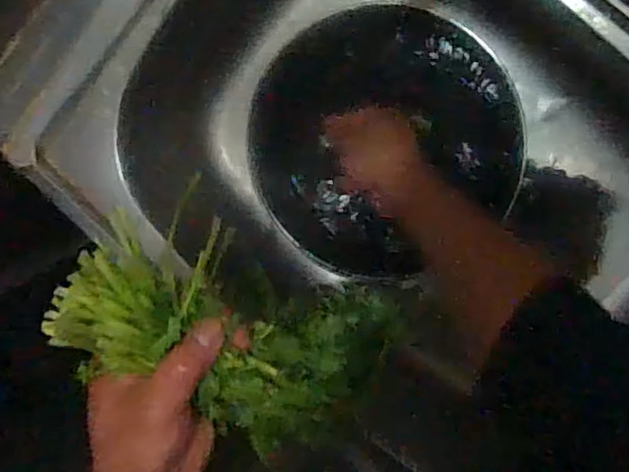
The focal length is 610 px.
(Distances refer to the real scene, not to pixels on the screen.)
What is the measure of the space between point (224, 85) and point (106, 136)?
0.167 m

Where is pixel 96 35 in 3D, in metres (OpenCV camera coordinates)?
(-0.186, -0.174, 0.515)

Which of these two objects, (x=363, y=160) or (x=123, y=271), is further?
(x=363, y=160)

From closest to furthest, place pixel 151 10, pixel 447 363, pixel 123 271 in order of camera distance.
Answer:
pixel 123 271
pixel 151 10
pixel 447 363

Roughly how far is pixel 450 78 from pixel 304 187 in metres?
0.174

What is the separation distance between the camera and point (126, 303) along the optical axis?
1.151 ft

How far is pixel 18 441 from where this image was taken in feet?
2.150

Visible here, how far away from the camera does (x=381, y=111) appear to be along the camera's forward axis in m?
0.570

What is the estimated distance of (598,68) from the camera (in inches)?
22.90

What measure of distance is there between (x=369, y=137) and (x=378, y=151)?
1.6 cm

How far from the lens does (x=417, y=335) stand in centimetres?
59.1

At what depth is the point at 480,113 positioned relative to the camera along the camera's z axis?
0.540 metres

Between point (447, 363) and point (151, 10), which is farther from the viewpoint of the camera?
point (447, 363)

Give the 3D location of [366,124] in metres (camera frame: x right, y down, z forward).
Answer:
(0.050, -0.110, 0.576)

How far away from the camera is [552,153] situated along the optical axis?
624 millimetres

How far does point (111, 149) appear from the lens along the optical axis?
0.555 metres

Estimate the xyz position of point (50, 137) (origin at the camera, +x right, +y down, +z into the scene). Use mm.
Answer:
(-234, -91, 550)

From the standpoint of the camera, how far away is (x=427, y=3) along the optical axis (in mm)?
601

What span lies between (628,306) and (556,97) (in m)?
0.224

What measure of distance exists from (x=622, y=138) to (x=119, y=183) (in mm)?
488

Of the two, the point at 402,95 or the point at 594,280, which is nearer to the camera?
the point at 402,95

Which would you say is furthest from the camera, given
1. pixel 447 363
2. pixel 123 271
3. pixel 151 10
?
pixel 447 363

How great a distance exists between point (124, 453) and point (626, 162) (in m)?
0.514
